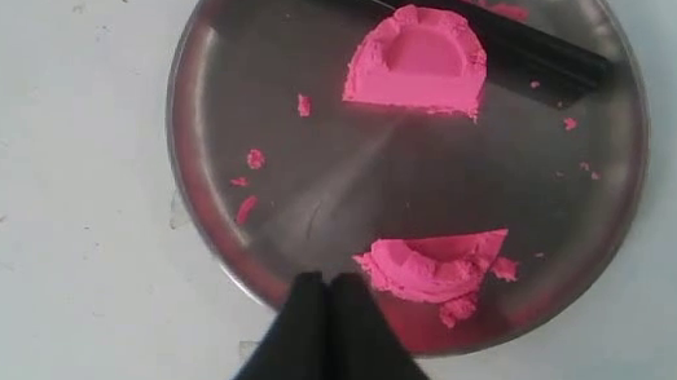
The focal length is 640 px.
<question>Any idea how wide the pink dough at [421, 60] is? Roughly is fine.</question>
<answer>Something like 7cm.</answer>
